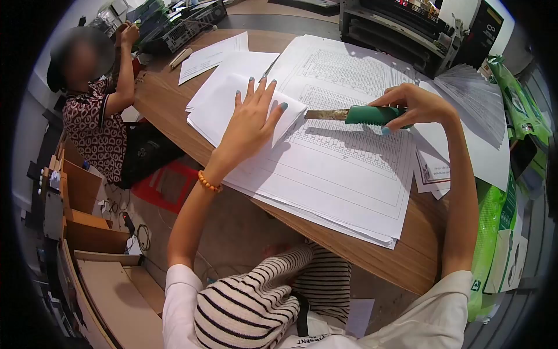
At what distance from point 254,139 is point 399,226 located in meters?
0.24

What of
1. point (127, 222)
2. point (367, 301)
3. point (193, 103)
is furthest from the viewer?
point (127, 222)

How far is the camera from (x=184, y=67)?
414mm

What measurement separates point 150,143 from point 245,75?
615 millimetres

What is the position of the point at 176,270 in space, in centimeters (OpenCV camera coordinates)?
(-16.3, 13.9, 20.3)

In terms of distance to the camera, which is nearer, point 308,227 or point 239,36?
point 308,227

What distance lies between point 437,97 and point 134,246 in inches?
66.24

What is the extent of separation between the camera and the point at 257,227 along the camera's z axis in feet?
3.27

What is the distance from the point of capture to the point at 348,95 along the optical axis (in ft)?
0.97

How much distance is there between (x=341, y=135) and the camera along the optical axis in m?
0.28

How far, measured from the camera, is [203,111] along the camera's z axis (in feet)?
1.07

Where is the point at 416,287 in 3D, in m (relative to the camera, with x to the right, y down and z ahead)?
(0.206, 0.175, 0.187)

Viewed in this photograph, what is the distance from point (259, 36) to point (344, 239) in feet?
1.82

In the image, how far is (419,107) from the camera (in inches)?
6.91

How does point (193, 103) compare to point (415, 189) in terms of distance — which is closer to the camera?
point (415, 189)

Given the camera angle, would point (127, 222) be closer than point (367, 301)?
No

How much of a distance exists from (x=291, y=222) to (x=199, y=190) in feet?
0.46

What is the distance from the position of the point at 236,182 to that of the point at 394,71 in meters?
0.41

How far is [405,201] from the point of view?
0.763 feet

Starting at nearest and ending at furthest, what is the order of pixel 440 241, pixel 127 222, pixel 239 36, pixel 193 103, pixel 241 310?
pixel 241 310 < pixel 440 241 < pixel 193 103 < pixel 239 36 < pixel 127 222

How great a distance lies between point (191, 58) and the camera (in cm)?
42.8

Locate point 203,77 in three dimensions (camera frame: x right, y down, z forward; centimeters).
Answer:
(-21.1, -25.2, 37.2)

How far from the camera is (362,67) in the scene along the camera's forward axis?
0.32 m
